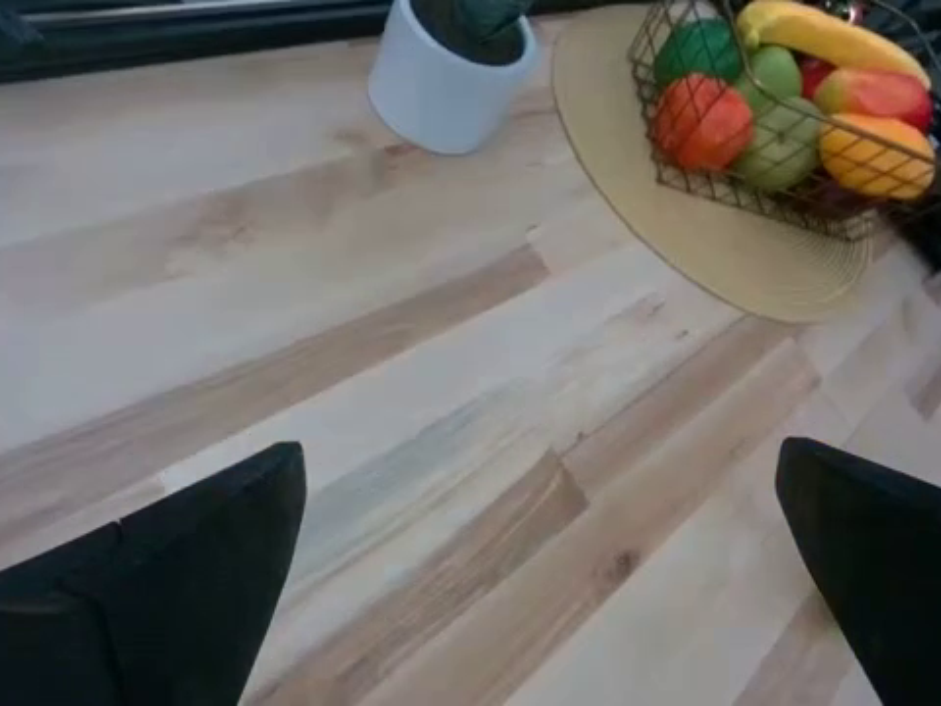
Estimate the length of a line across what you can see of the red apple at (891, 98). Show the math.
Physical size ≈ 8.9 cm
Edge pixels: (822, 84), (931, 106)
Apparent size = √((931 − 822)² + (106 − 84)²) = 111 px
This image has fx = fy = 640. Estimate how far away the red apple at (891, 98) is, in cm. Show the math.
Distance = focal length × physical size / apparent size = 640 × 8.9 / 111 = 51.3 cm
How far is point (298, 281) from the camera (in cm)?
35.2
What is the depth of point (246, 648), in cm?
8.7
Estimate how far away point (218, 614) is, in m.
0.079
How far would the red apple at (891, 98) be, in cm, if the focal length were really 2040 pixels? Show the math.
Distance = focal length × physical size / apparent size = 2040 × 8.9 / 111 = 163.6 cm
